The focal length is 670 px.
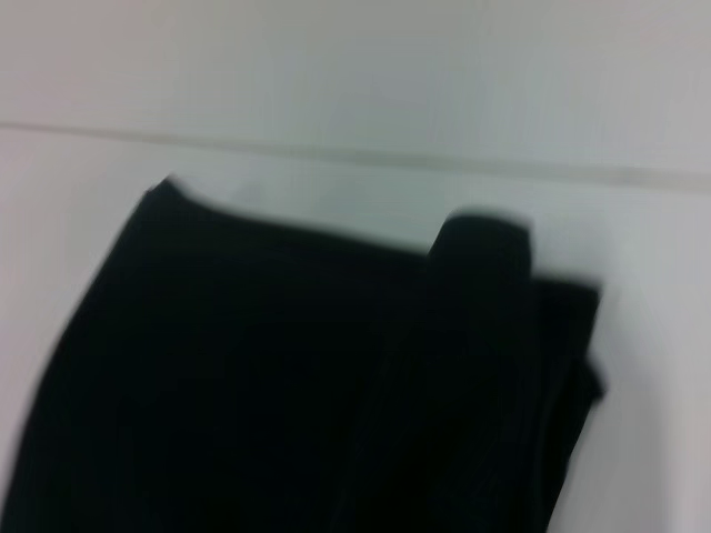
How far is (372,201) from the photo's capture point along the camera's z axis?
1.203 ft

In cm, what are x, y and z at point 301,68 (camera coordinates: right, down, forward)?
(-4.0, -13.2, 44.6)

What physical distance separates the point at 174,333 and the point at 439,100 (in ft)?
0.66

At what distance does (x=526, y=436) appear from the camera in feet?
0.83

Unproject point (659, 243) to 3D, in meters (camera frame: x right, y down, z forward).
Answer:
(0.133, -0.011, 0.305)

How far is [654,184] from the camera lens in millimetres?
323

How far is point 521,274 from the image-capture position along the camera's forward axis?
0.937ft

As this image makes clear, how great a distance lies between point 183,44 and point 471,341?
13.58 inches

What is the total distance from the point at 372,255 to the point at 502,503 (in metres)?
0.14

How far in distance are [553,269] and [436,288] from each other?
6.1 cm

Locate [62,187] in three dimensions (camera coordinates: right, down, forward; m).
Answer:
(-0.198, -0.054, 0.449)

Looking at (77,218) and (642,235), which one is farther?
(77,218)

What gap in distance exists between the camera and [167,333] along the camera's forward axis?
12.72 inches

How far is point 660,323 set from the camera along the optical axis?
285 millimetres

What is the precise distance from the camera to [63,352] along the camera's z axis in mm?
319

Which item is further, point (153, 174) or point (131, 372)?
point (153, 174)

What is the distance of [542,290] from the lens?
294 millimetres

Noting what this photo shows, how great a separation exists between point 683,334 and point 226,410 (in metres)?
0.20

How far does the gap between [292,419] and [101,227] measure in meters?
0.20

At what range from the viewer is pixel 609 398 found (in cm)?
27.5
